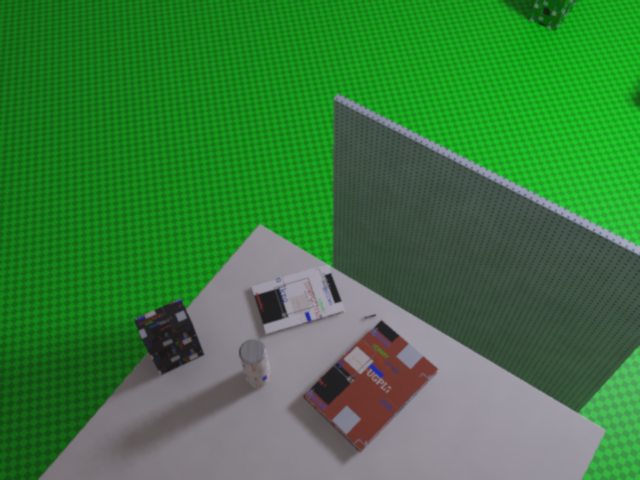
Let me know whether the can at pixel <255, 363> is farther from the camera than 2.2 ft. Write 1 for yes and 0 for no. 1
Let me know whether the book at pixel <297, 299> is farther from the camera than 9 ft. Write 1 for yes and 0 for no. 0
Let me know whether the box at pixel <169, 336> is farther from the camera than 10 ft. Write 1 for yes and 0 for no. 0
